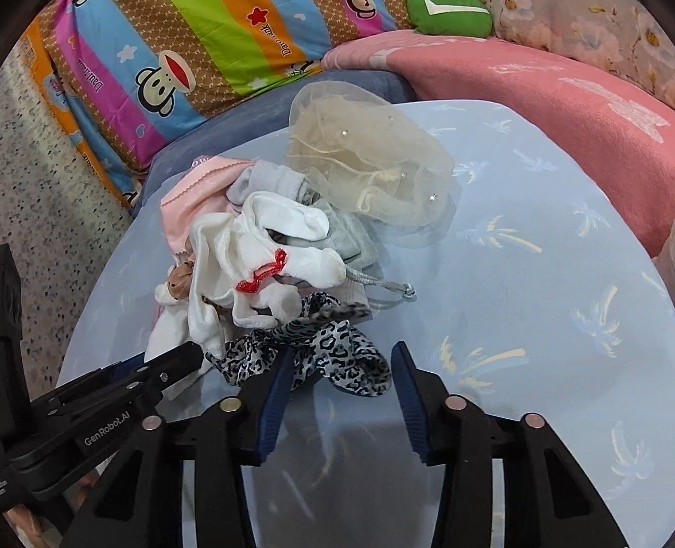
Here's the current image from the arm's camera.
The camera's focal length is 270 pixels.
Q1. Estimate the distance from the camera to the point at (163,260).
A1. Around 0.263 m

Q2. Is it the case that the point at (346,151) lies farther from the camera than the point at (450,306)?
A2. Yes

Q3. Estimate how far from the lens the point at (512,291) is.
A3. Around 0.135 m

Q4. Determine whether the point at (377,364) is located at a distance greater than 0.07 m from the camera.
A4. Yes

Q5. I'd like the distance from the camera to the point at (241,250).
A5. Around 0.140 m

Q6. Checking: how far is the point at (479,230) from my camera right now?
A6. Around 0.169 m

Q7. How far would I have to move to get from the point at (241,250) to the point at (163,260) in a straight line?
A7. Around 0.190 m

Q8. How far from the point at (346,151) is the point at (512,291)?
A8. Around 0.155 m

